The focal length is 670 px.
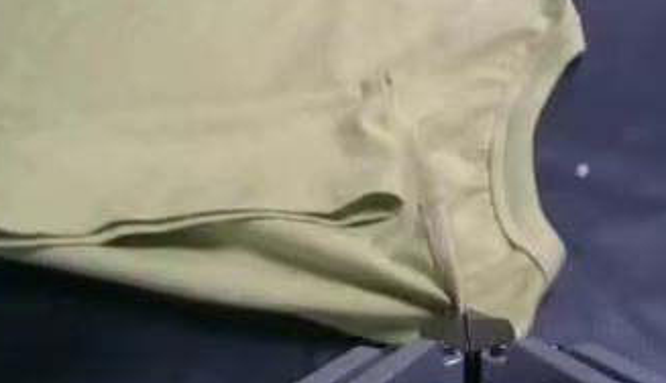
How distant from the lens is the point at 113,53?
36.2 centimetres

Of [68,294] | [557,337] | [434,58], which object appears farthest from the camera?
[434,58]

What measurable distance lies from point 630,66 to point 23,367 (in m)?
0.300

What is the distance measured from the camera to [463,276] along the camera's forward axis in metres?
0.262

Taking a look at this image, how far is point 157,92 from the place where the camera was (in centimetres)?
33.9

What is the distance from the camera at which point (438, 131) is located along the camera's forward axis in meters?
0.299

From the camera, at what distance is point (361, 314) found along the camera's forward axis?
26.0cm

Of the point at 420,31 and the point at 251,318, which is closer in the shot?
the point at 251,318

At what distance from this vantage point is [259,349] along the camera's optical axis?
0.261m

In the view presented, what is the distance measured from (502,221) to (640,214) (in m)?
0.063

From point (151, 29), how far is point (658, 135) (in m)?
0.265

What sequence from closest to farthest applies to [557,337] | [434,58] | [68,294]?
1. [557,337]
2. [68,294]
3. [434,58]

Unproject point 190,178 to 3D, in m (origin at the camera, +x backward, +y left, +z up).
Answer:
(-0.293, 0.058, 0.006)

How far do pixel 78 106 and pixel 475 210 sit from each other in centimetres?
19.7

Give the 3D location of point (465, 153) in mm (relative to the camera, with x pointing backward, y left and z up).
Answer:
(-291, -59, 17)

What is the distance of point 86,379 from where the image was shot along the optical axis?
26.2 cm

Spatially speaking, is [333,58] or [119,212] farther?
[333,58]

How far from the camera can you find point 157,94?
339 mm

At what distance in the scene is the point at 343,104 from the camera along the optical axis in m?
0.313

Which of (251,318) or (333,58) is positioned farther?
(333,58)

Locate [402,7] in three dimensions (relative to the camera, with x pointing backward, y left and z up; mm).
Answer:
(-357, -38, 99)

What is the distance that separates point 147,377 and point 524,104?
0.198 meters

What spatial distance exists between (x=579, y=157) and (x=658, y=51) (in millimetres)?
88
